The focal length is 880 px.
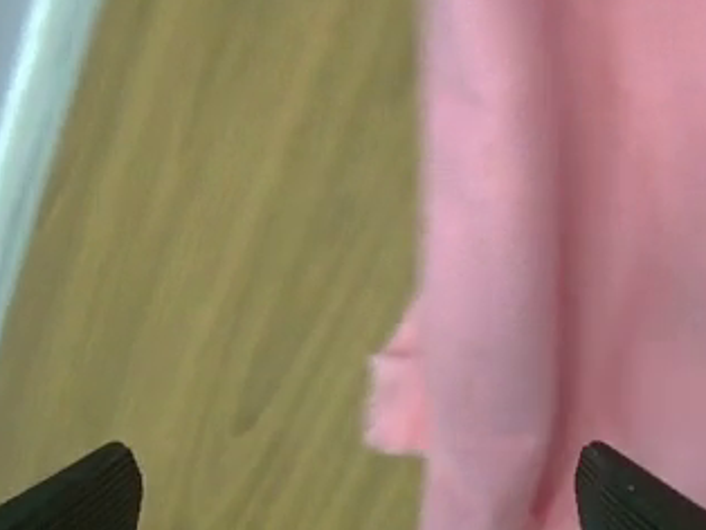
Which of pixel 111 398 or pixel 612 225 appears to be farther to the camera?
pixel 111 398

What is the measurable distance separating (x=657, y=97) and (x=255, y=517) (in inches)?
6.90

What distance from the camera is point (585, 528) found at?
136 mm

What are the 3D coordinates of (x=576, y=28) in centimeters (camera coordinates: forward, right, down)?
(19.8, 5.0, -5.2)

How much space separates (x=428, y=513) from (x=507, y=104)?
0.313ft

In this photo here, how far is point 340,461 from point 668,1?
148mm

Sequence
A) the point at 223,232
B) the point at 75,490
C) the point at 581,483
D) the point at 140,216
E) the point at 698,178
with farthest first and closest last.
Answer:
the point at 140,216
the point at 223,232
the point at 698,178
the point at 581,483
the point at 75,490

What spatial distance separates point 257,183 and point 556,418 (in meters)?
0.127

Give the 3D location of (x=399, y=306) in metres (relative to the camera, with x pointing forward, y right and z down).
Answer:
(0.238, 0.013, 0.011)

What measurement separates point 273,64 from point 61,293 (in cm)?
14.0

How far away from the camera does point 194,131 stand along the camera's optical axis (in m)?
0.295

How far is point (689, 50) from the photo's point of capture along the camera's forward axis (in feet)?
0.595

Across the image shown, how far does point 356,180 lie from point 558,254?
74mm

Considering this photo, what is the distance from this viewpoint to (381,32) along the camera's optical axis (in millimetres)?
242

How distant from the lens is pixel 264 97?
273mm

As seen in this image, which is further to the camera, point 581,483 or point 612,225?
point 612,225

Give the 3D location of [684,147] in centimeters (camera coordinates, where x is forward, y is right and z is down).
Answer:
(18.1, 6.8, -2.4)

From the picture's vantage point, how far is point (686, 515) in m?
0.103

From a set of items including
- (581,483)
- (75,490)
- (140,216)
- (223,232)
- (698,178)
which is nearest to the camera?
(75,490)

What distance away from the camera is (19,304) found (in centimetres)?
37.2

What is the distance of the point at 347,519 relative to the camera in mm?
250

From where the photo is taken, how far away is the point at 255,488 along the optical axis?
0.906 ft

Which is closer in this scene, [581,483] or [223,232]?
[581,483]
